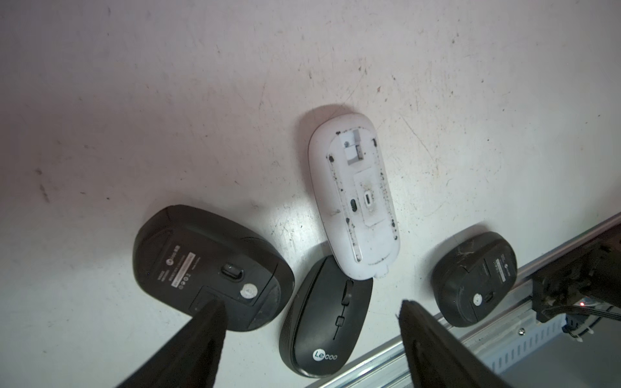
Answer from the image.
If a horizontal line sweeps up the photo from its bottom edge, which would it touch first, the black mouse near [326, 316] or the white mouse near [348, 171]?
(A) the white mouse
(B) the black mouse
(B) the black mouse
Starting a slow upward pan at the bottom of the picture, which would a viewer see before the other: the black mouse near [326, 316] or the white mouse near [348, 171]?
(A) the black mouse
(B) the white mouse
(A) the black mouse
